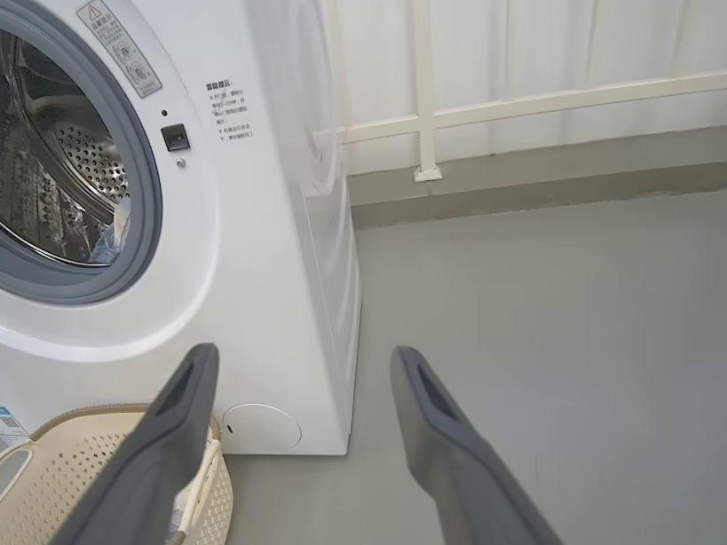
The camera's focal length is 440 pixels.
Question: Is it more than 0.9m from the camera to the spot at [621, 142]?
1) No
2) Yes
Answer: 2

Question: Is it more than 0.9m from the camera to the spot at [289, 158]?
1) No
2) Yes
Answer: 1

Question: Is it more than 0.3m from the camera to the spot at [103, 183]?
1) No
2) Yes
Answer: 2

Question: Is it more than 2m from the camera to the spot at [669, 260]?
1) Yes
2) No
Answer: 2

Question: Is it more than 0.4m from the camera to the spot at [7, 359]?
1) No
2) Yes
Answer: 2

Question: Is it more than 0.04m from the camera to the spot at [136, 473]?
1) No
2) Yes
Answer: 2

